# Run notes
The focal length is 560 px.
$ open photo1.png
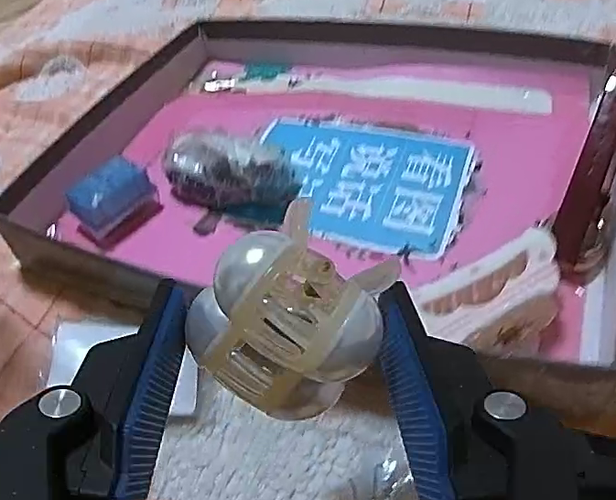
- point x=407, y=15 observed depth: 43cm
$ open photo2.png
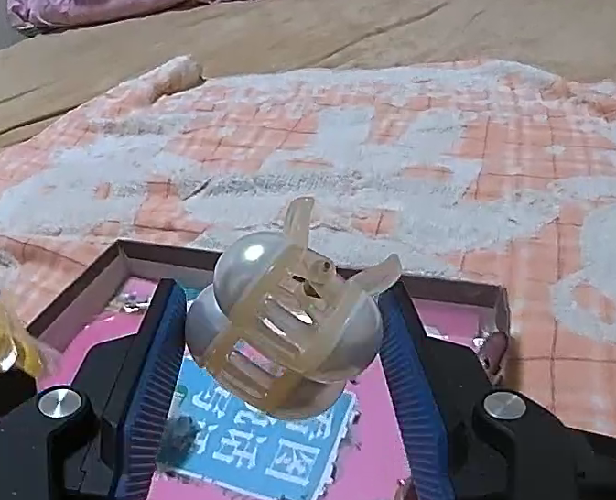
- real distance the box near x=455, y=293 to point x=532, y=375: 7cm
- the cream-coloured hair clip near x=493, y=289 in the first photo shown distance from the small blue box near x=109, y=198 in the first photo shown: 19cm
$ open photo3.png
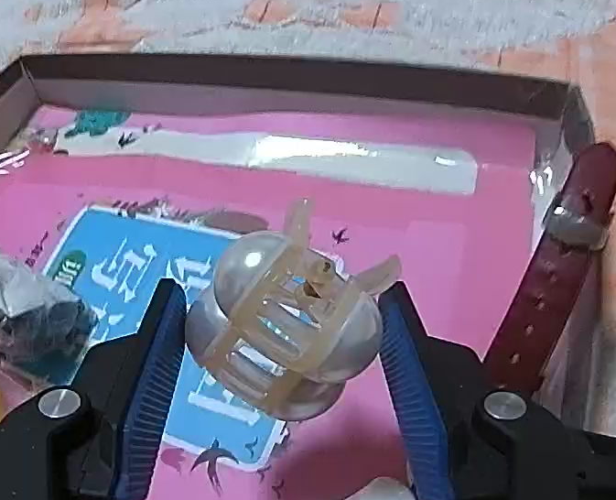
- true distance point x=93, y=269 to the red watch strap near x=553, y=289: 17cm
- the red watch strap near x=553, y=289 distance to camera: 12cm
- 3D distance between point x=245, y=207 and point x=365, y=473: 12cm
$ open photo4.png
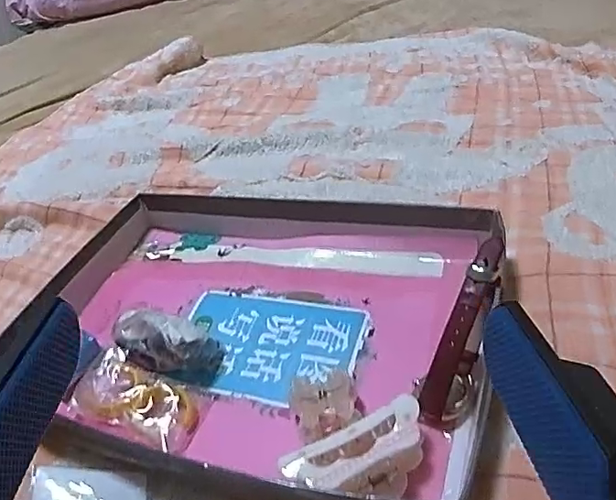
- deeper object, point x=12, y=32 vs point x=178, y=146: point x=12, y=32
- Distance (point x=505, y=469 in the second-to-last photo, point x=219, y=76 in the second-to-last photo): 23cm
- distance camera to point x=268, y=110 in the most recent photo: 68cm
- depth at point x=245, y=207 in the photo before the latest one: 23cm
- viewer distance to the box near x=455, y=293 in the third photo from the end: 36cm
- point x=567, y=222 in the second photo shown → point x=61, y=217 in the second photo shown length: 50cm
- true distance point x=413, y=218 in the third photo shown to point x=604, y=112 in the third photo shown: 11cm
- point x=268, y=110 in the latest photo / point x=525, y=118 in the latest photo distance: 31cm
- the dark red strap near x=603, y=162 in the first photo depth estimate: 21cm
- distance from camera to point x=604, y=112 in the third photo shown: 23cm
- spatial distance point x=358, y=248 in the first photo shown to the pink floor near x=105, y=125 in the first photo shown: 19cm
